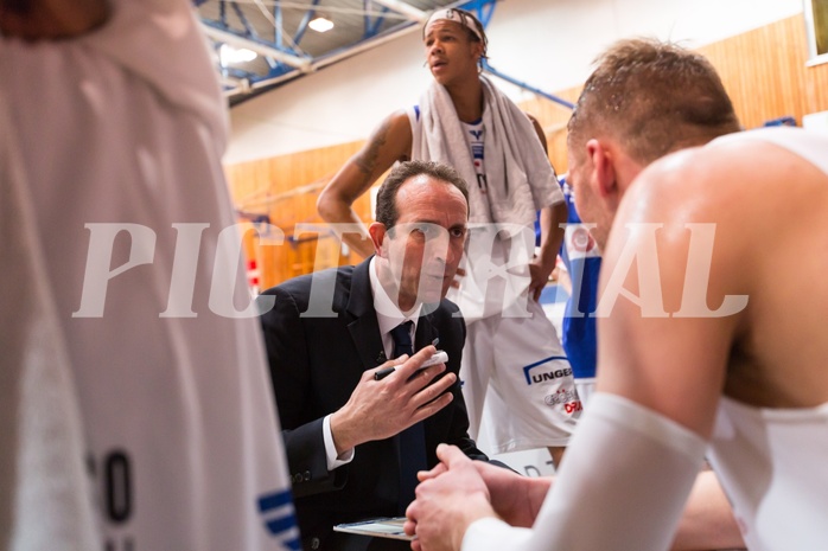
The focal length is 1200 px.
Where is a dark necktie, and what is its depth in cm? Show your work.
Pixel: (411, 433)
Edge pixels: (403, 511), (406, 321)
Span in pixels = √((406 - 403)² + (511 - 321)²) = 190 px
True span ≈ 44.4 cm
Distance from the camera = focal length · true span / span in pixels = 1200 · 44.4 / 190 = 280.4 cm
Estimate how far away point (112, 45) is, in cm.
169.2
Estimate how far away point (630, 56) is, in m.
2.225
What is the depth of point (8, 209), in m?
1.609
